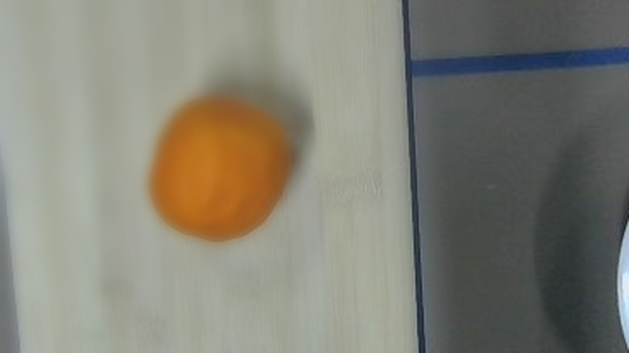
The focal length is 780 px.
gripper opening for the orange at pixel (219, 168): 6.9 centimeters
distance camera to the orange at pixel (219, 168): 38.9 centimeters
